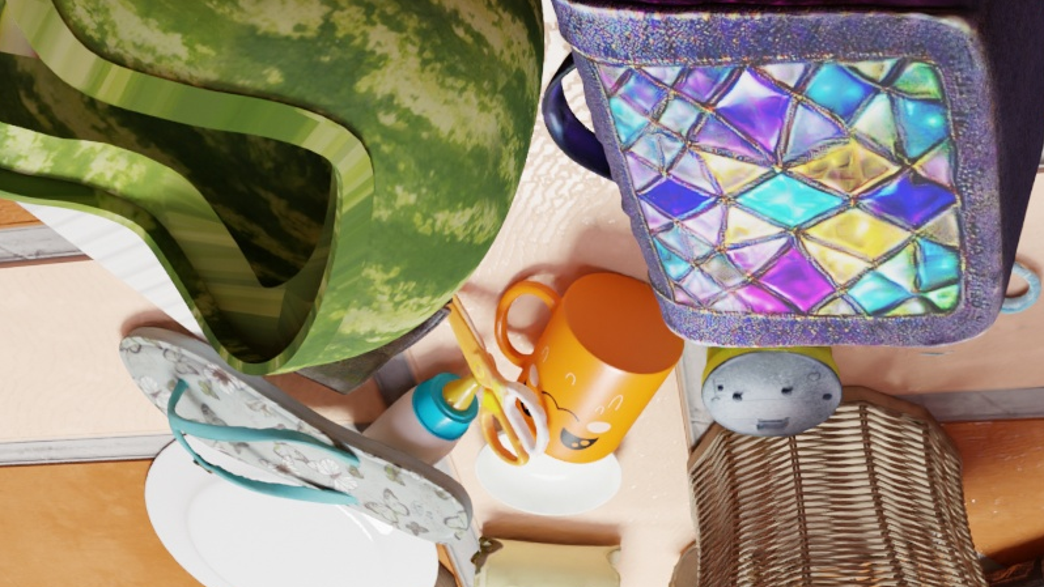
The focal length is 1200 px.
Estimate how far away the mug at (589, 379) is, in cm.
74.1
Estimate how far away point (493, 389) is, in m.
0.736
